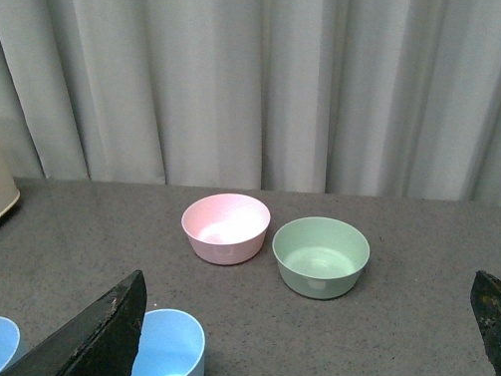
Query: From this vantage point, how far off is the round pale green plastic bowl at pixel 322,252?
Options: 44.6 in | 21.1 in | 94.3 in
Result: 21.1 in
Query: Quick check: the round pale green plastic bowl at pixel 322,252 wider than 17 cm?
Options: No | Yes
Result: No
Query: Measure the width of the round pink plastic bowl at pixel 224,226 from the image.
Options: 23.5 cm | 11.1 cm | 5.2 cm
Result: 11.1 cm
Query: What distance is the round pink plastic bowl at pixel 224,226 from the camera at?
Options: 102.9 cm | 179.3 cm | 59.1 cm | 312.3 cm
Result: 59.1 cm
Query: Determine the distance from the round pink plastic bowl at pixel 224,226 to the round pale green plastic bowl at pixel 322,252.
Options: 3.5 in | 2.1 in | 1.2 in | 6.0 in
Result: 6.0 in
